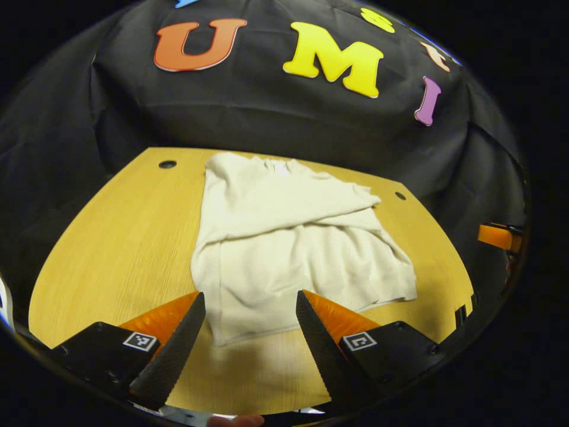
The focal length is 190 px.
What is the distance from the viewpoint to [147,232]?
0.802 ft

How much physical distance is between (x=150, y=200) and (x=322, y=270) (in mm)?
345

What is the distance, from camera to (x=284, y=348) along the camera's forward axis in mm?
170

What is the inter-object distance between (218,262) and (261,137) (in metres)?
0.512

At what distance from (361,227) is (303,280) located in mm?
204

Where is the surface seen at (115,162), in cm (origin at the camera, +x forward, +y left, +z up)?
(51.0, 66.5, 24.7)

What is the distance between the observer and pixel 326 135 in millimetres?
620

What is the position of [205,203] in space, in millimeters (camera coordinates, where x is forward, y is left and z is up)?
(318, 140, 22)

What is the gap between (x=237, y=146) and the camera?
0.598 meters

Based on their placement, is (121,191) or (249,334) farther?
(121,191)

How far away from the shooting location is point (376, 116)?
0.568 meters

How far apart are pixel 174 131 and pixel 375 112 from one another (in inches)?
28.68

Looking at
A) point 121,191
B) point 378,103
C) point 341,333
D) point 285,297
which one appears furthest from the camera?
point 378,103

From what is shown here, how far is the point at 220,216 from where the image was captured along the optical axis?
0.993 ft

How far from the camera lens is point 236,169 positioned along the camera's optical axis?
1.312 ft

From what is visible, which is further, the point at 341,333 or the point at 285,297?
the point at 285,297

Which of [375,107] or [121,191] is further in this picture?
[375,107]

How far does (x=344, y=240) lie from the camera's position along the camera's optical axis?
0.333 meters

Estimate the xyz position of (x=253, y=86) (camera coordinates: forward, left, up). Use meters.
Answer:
(0.462, 0.075, 0.449)

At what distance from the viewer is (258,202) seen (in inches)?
13.95

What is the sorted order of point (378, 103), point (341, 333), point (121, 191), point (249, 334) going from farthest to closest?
point (378, 103)
point (121, 191)
point (249, 334)
point (341, 333)

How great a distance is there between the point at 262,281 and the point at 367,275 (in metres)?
0.173

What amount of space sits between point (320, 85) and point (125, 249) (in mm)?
710
